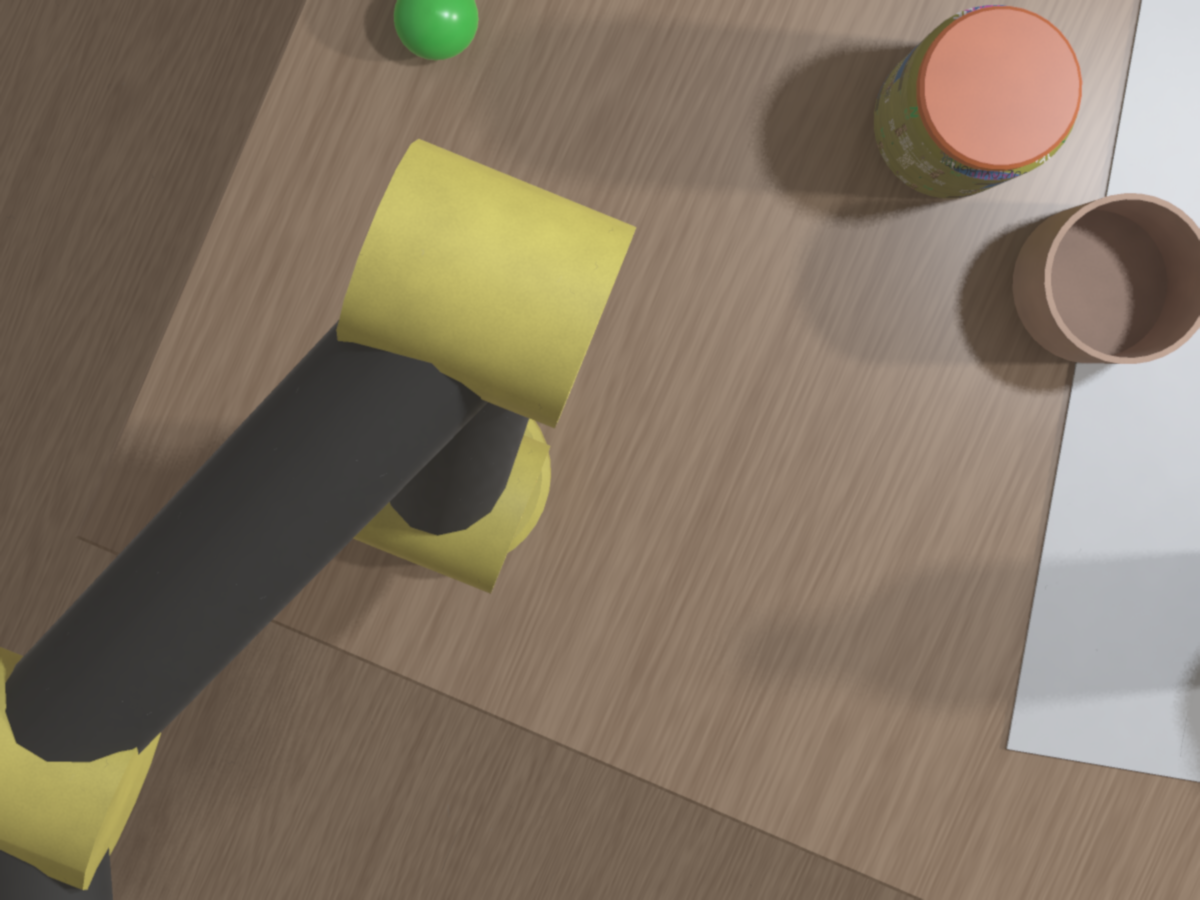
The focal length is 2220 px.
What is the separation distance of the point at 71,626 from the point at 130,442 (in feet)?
1.206

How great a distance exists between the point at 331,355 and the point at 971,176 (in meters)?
0.394

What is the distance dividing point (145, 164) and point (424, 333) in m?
1.226

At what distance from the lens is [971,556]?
1.160m

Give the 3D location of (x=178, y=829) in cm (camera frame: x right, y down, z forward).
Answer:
(-36.3, 32.6, 190.5)

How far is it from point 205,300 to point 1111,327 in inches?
18.53

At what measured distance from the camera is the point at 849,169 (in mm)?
1151

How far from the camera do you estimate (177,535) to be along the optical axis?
2.536 ft

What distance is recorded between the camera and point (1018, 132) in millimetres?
1003

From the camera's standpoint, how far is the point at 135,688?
0.791 m

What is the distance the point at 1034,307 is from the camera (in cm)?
110.5

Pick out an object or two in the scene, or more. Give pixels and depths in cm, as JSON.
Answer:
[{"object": "ball", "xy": [436, 26], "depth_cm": 110.6}]

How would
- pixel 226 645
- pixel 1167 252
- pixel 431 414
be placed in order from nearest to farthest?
pixel 431 414, pixel 226 645, pixel 1167 252

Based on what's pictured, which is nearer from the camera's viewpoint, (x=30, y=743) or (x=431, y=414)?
(x=431, y=414)

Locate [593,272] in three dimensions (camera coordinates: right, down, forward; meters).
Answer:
(-0.002, -0.057, 0.715)

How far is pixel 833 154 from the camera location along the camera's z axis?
1151 millimetres

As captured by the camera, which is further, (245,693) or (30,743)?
(245,693)

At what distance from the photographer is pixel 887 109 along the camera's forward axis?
109.1 centimetres
